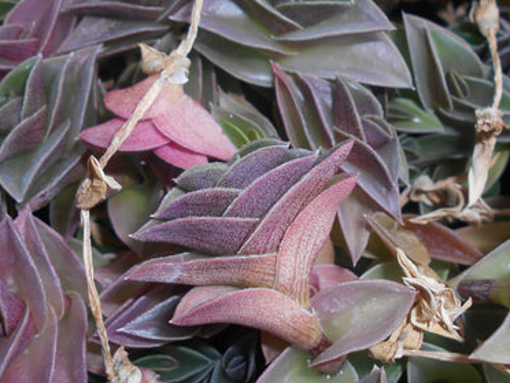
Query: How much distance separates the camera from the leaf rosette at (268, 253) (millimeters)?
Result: 143 mm
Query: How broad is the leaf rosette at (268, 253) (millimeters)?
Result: 33 mm
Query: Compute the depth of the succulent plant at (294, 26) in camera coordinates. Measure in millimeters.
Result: 161 mm
